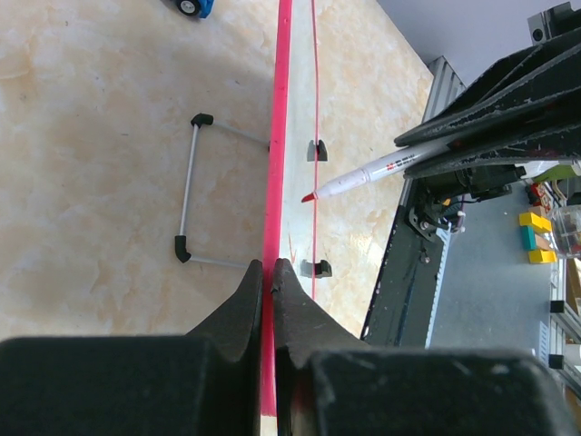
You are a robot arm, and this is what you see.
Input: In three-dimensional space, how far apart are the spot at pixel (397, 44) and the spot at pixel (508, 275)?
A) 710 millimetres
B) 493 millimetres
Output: B)
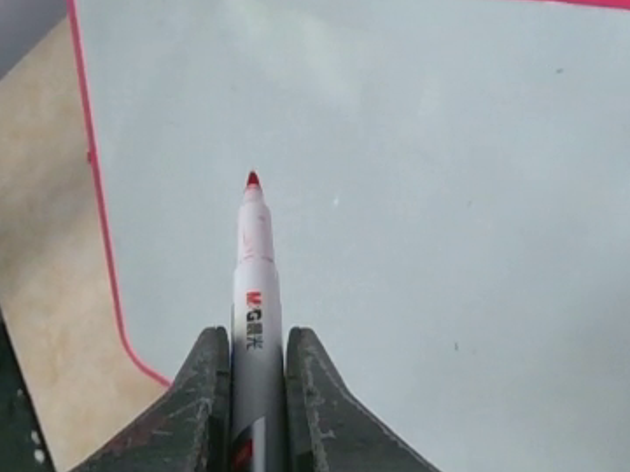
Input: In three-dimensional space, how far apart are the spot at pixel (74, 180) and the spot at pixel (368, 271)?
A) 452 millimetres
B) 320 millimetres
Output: A)
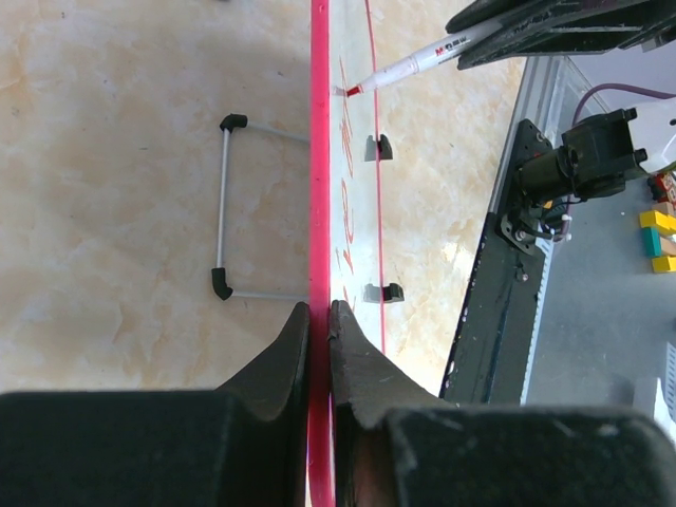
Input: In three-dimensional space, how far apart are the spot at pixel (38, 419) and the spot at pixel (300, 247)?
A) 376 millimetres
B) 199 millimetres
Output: A)
